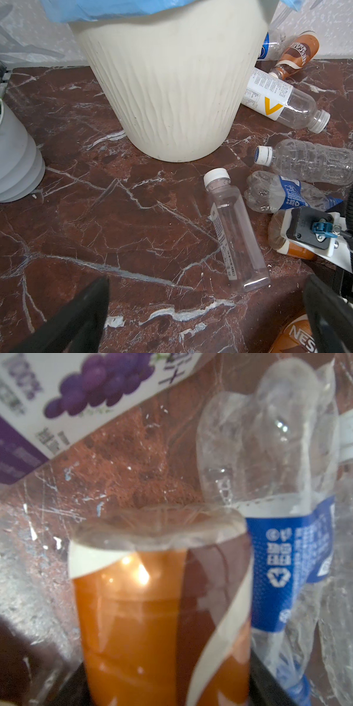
Q1. Does aligning the hand with the cream ribbed bin at [168, 91] involve moving right?
A1. Nope.

Q2. Does aligning the hand with the crushed blue-labelled bottle at [282, 193] involve moving right?
A2. Yep.

Q3. Forward distance along the approach axis, fingertips to the crushed blue-labelled bottle at [282, 193]?
A3. 19.1 cm.

Q4. Distance the end effector must still advance to come level with the cream ribbed bin at [168, 91]?
A4. 16.7 cm.

Q5. To get the cream ribbed bin at [168, 91] straight ahead of the gripper, up or down in its camera view?
A5. Up.

